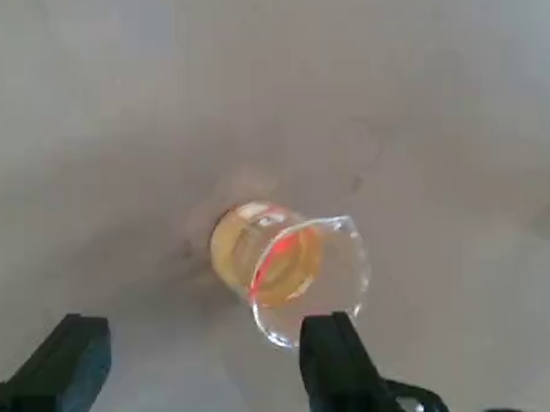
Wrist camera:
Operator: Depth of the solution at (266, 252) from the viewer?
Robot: Somewhere near 25.9 cm.
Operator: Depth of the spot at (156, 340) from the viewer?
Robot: Somewhere near 33.9 cm.
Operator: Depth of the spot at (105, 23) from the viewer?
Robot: Somewhere near 28.4 cm.
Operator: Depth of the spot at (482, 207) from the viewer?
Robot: Somewhere near 44.1 cm.
